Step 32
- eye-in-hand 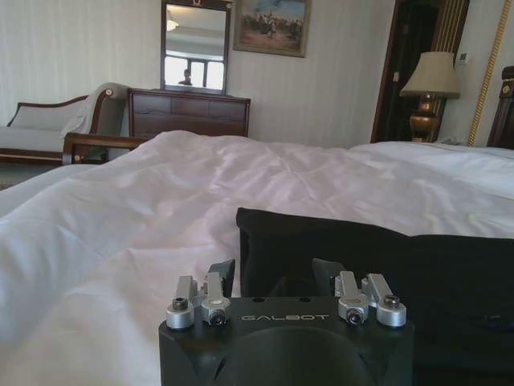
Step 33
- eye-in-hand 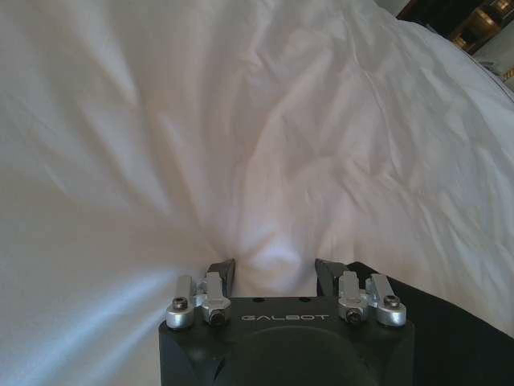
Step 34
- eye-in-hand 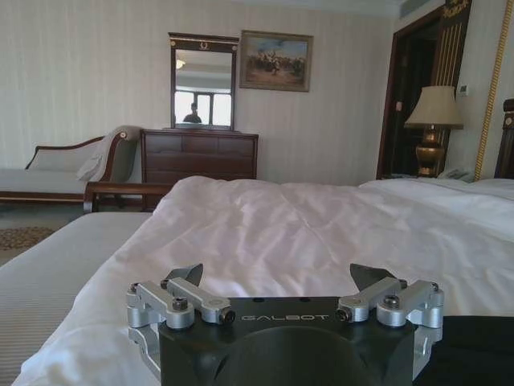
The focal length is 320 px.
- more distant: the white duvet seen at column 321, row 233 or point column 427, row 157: Point column 427, row 157
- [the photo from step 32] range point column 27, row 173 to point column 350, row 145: 3.38 m
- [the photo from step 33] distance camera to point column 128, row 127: 0.19 m
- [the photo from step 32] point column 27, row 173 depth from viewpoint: 2.83 m
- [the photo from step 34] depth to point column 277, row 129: 3.69 m
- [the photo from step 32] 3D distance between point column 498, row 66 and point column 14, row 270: 2.82 m
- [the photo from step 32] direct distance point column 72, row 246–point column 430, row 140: 2.82 m
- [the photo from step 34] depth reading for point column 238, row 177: 3.26 m
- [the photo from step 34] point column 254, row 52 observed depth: 3.49 m
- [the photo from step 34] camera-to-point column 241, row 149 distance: 3.21 m
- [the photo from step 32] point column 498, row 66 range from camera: 2.16 m
